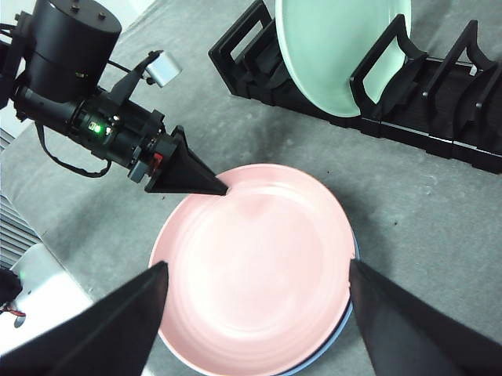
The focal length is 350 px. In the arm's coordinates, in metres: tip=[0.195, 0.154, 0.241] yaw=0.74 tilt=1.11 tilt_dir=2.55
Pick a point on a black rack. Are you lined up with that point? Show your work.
Black rack: pixel (439, 109)
Where the gripper would land if it went straight down: below the picture
Error right in the picture ~ 0.119 m
Error up in the picture ~ 0.237 m
Picture right, in the arm's axes = (cos(yaw), sin(yaw)) = (cos(0.74), sin(0.74)) = (0.738, 0.674)
Picture up, in the arm's axes = (-sin(yaw), cos(yaw)) = (-0.674, 0.738)
Move = error right * picture right + error up * picture up = 0.119 * (0.738, 0.674) + 0.237 * (-0.674, 0.738) = (-0.072, 0.255) m
Target = tip + move = (0.195, 0.154) + (-0.072, 0.255) = (0.123, 0.409) m
Length of the move = sqrt((-0.072)**2 + 0.255**2) = 0.265 m
Lined up (within 0.02 m)? 0.265 >= 0.02, so no
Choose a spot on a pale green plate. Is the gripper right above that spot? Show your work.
Pale green plate: pixel (345, 51)
Where the gripper would land if it went straight down: below the picture
Error right in the picture ~ 0.047 m
Error up in the picture ~ 0.316 m
Picture right, in the arm's axes = (cos(yaw), sin(yaw)) = (cos(0.74), sin(0.74)) = (0.738, 0.674)
Picture up, in the arm's axes = (-sin(yaw), cos(yaw)) = (-0.674, 0.738)
Move = error right * picture right + error up * picture up = 0.047 * (0.738, 0.674) + 0.316 * (-0.674, 0.738) = (-0.178, 0.265) m
Target = tip + move = (0.195, 0.154) + (-0.178, 0.265) = (0.017, 0.419) m
Length of the move = sqrt((-0.178)**2 + 0.265**2) = 0.319 m
Lined up (within 0.02 m)? 0.319 >= 0.02, so no
